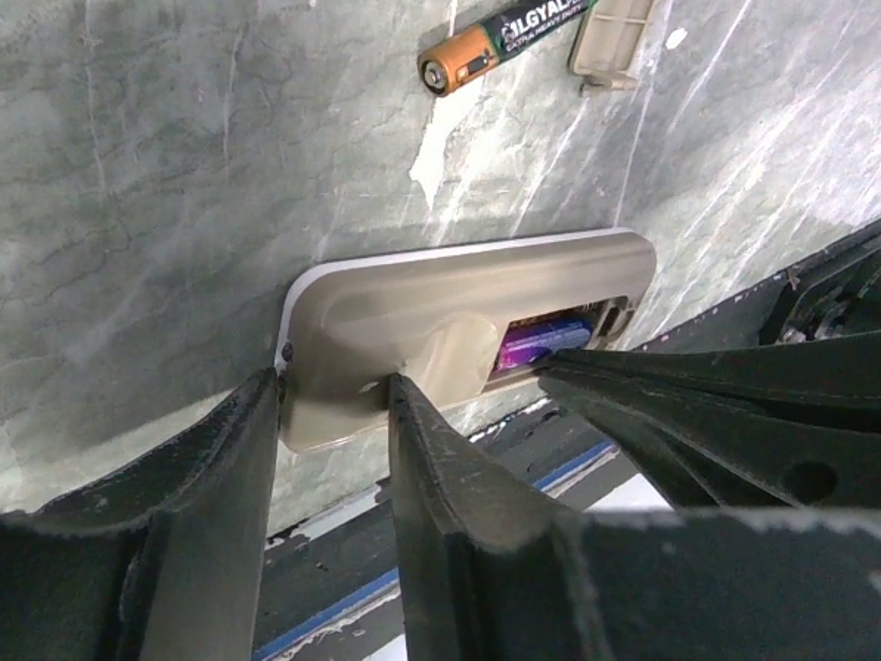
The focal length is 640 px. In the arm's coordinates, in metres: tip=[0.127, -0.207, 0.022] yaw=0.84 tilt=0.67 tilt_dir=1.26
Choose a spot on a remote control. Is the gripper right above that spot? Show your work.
Remote control: pixel (444, 315)
Where the gripper would land: (333, 385)
Offset right in the picture ≈ 0.028 m
Offset up in the picture ≈ 0.012 m
Picture right, in the arm's axes = (cos(yaw), sin(yaw)) = (cos(0.84), sin(0.84)) = (0.667, 0.745)
Picture up, in the arm's axes = (-sin(yaw), cos(yaw)) = (-0.745, 0.667)
Move = offset right × picture right + offset up × picture up = 0.028 × (0.667, 0.745) + 0.012 × (-0.745, 0.667) = (0.010, 0.029) m
New position = tip + move = (0.127, -0.207) + (0.010, 0.029) = (0.137, -0.178) m
Length of the move = √(0.010² + 0.029²) = 0.031 m
Lined up (within 0.02 m)? 0.031 ≥ 0.02, so no
